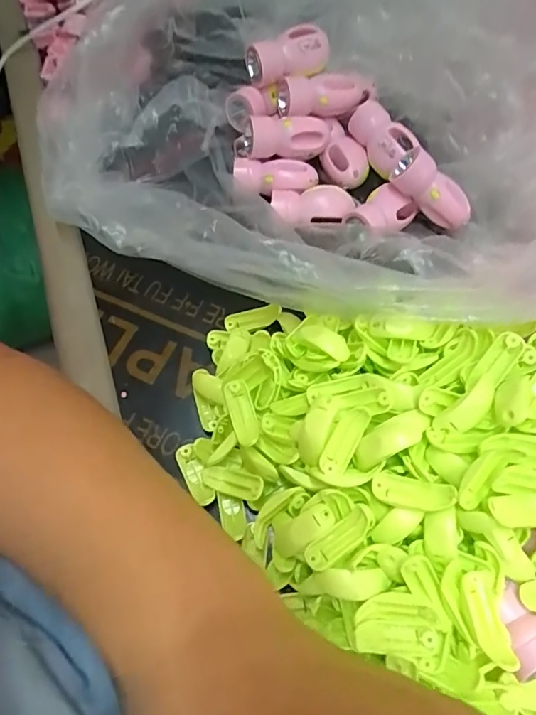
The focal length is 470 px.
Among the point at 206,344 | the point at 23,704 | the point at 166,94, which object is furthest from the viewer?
the point at 166,94

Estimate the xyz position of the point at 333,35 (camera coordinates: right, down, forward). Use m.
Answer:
(0.051, -0.250, 0.365)

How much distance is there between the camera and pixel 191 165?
38.6 cm

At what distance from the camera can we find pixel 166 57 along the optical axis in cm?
41.6

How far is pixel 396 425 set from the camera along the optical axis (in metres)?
0.258

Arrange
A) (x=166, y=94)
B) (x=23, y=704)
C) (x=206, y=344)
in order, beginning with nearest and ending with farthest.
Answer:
(x=23, y=704), (x=206, y=344), (x=166, y=94)

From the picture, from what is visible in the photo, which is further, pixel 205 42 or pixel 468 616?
pixel 205 42

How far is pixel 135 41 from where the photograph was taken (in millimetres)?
391

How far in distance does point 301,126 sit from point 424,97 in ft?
0.351

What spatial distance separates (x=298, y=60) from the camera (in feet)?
1.202

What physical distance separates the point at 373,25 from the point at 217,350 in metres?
0.271

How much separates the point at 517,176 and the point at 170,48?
0.303 meters

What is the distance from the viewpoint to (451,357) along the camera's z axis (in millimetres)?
278

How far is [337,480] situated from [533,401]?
0.111 metres

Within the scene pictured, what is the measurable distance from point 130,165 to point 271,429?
23.5 centimetres

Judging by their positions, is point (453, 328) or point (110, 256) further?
point (110, 256)

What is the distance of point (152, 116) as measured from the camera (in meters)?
0.360

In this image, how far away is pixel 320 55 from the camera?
0.370 metres

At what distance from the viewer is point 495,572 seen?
0.240 m

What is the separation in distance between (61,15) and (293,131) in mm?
292

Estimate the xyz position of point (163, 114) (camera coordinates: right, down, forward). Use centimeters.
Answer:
(-8.3, -19.2, 37.3)

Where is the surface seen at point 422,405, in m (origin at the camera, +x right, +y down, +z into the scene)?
(0.083, 0.026, 0.253)

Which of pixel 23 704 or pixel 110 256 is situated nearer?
pixel 23 704
